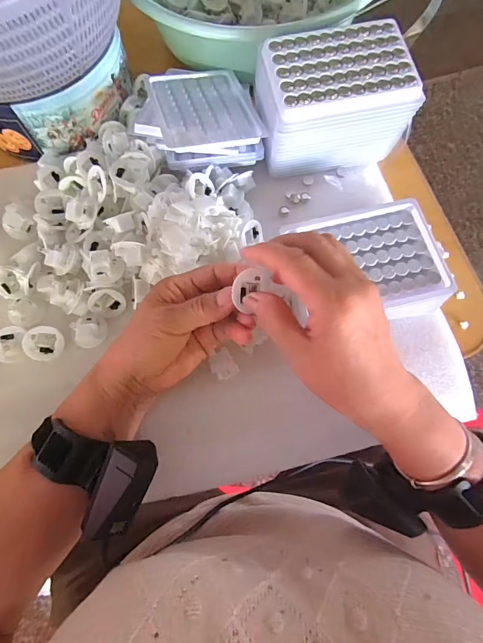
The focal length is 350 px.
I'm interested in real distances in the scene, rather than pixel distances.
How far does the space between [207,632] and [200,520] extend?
190 mm

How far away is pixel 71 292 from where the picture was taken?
32.8cm

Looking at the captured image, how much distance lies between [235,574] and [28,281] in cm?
29.6

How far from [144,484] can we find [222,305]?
139 mm

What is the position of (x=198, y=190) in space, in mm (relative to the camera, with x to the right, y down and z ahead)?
(-42, -127, 342)

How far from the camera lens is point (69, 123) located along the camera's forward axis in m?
0.373

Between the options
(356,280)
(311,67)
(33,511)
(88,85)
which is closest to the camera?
(356,280)

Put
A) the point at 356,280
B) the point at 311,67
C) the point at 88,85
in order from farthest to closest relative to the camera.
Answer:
the point at 88,85 > the point at 311,67 > the point at 356,280

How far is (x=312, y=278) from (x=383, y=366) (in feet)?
0.222

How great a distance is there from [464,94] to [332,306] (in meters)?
1.693

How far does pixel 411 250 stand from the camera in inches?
12.29

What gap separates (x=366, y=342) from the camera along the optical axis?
20.0 cm

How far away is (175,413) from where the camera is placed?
12.20 inches

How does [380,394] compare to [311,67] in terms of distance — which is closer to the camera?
[380,394]

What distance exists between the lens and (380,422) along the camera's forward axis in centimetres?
21.5

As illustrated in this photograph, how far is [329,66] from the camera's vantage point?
12.06 inches

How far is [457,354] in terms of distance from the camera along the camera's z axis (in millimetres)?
321

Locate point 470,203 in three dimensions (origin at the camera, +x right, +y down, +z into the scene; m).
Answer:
(0.795, -0.409, 1.223)

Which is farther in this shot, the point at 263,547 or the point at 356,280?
the point at 263,547

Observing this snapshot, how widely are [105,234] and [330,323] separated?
24.5 cm

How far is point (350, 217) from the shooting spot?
326 mm

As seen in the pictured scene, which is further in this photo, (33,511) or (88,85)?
(88,85)

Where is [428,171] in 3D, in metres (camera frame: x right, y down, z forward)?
(0.669, -0.539, 1.263)
